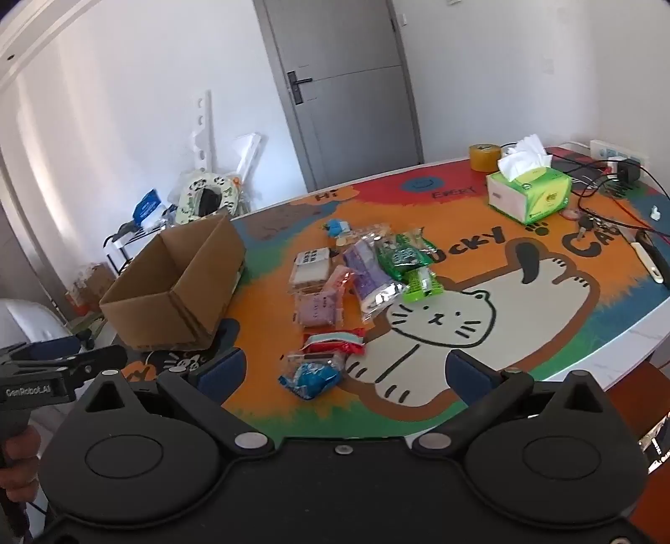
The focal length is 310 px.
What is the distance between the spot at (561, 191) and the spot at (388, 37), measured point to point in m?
1.9
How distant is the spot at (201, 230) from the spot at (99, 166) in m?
2.1
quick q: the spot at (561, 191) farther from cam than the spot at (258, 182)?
No
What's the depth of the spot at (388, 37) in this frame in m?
1.6
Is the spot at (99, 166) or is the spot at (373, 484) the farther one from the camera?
spot at (99, 166)
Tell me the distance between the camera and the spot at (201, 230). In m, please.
0.5
